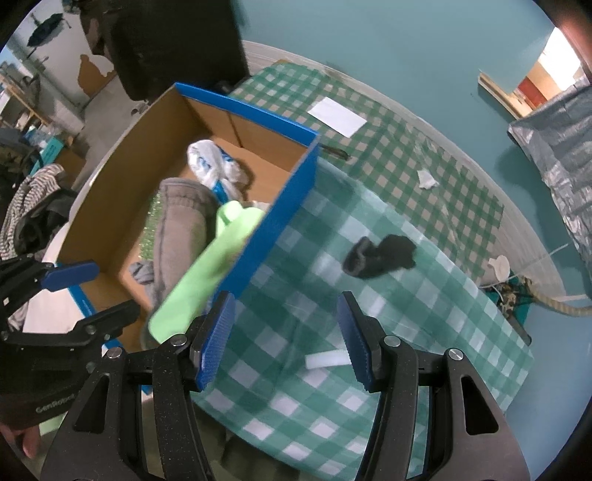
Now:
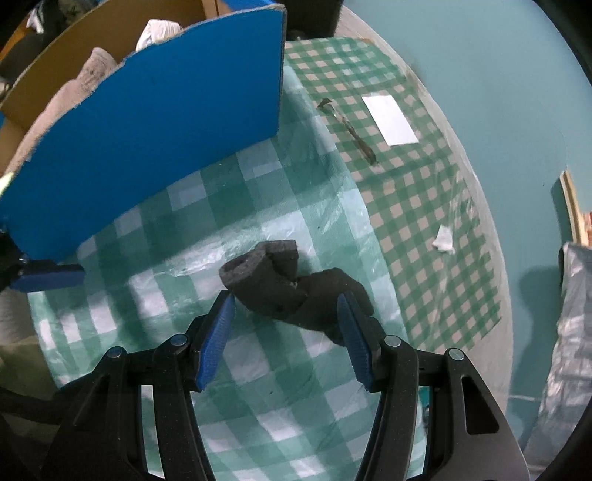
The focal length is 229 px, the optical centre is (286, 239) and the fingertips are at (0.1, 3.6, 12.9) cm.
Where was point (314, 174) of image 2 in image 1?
[345, 194]
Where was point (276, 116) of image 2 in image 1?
[313, 177]
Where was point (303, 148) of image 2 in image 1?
[332, 184]
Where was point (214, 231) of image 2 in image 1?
[318, 249]
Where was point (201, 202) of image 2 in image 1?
[300, 239]
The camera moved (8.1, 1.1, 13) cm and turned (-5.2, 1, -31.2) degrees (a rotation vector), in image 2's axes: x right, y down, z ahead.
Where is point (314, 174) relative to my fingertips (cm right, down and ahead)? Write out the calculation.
Match in image 1: (345, 194)
Lens distortion: too large to triangulate
Estimated depth: about 16.5 cm
Right of the camera = (x - centre x) * depth / focal length = (314 - 286) * 16.5 / 229 = 2.0 cm
Down from the camera = (y - centre y) * depth / focal length = (174 - 239) * 16.5 / 229 = -4.7 cm
Offset = (right, down, depth) - fingertips = (2.0, -4.7, 16.5) - (0.1, 3.6, 12.9) = (1.9, -8.3, 3.6) cm
Between the fingers? no
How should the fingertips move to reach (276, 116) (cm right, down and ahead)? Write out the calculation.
Match in image 1: (313, 177)
Lens distortion: too large to triangulate
Estimated depth: about 14.1 cm
Right of the camera: about -0.7 cm
Down from the camera: about -8.4 cm
Offset = (right, down, depth) - fingertips = (-0.7, -8.4, 14.1) - (0.1, 3.6, 12.9) = (-0.8, -12.0, 1.2) cm
Between the fingers? no
